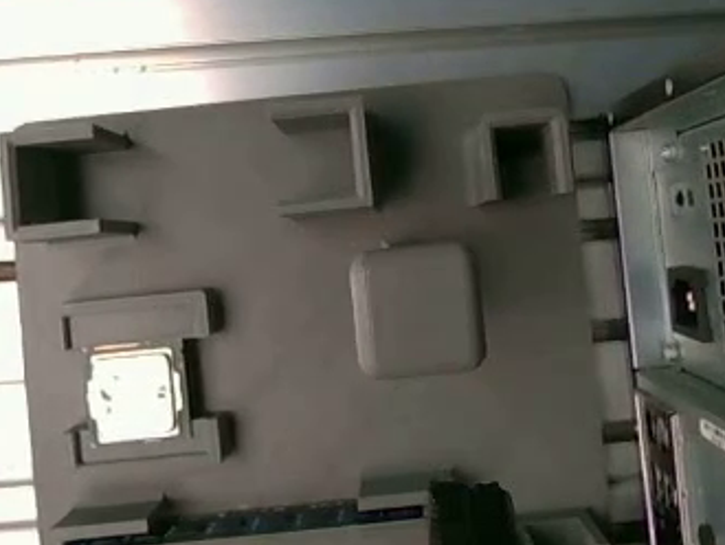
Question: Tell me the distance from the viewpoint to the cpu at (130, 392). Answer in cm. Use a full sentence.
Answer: The range from the camera to the cpu at (130, 392) is 33.1 cm.

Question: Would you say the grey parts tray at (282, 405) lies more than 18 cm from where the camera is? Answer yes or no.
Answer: Yes

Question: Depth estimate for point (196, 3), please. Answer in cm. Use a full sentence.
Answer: The picture puts point (196, 3) at a depth of 34.2 cm.

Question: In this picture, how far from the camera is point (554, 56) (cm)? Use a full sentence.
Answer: In this image, the depth of point (554, 56) is roughly 33.7 cm.

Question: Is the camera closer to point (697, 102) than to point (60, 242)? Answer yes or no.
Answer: Yes

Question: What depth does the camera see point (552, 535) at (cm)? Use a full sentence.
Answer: From the lens, point (552, 535) is about 33.6 cm away.

